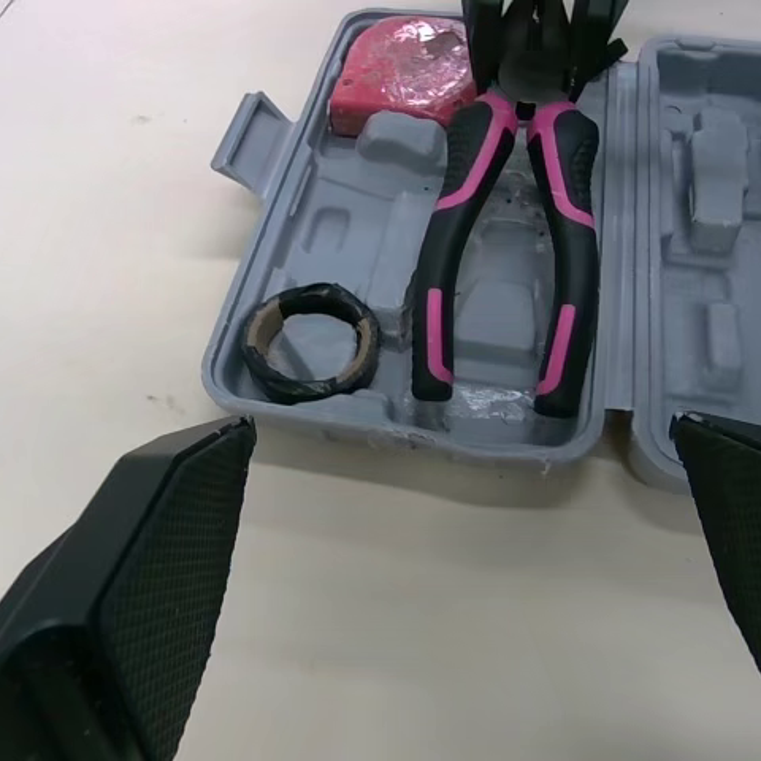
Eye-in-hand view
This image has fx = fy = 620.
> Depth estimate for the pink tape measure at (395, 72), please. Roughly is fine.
It's 26 centimeters away.
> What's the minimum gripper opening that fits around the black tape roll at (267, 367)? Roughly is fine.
It's about 4 centimeters across.
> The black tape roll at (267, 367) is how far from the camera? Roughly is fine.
Close to 20 centimeters.
